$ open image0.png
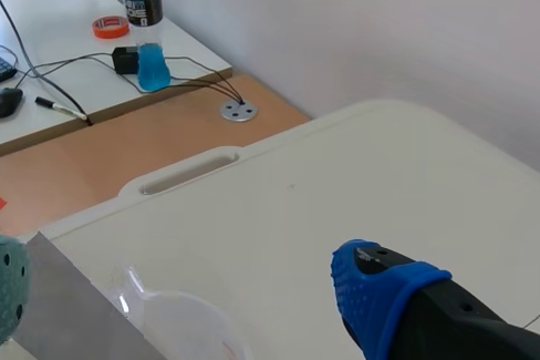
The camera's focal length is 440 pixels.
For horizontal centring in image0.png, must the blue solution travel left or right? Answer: right
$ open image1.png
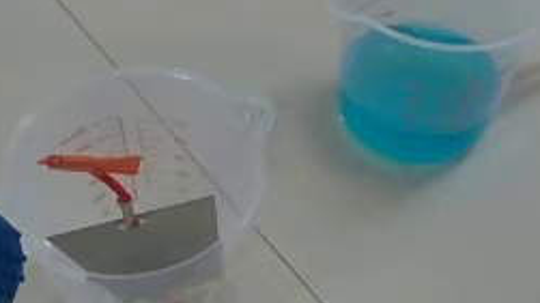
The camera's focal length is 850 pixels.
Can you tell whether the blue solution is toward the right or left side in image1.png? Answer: right
